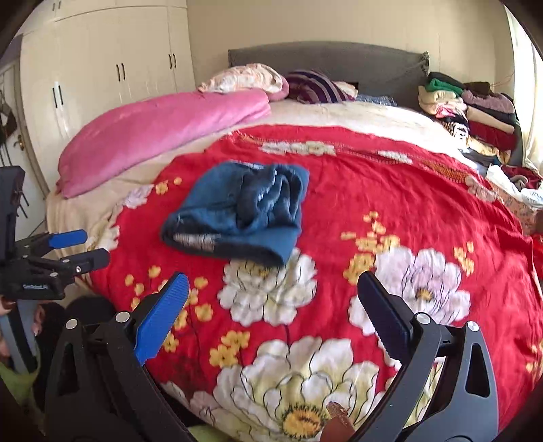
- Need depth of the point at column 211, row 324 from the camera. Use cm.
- 19.4 centimeters
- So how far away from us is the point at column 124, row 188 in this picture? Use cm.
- 48.5 centimeters
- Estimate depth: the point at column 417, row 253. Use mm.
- 227 millimeters
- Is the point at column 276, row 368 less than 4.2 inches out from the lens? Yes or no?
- no
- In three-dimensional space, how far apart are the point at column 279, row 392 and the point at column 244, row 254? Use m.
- 0.158 meters
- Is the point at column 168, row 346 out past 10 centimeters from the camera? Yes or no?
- yes
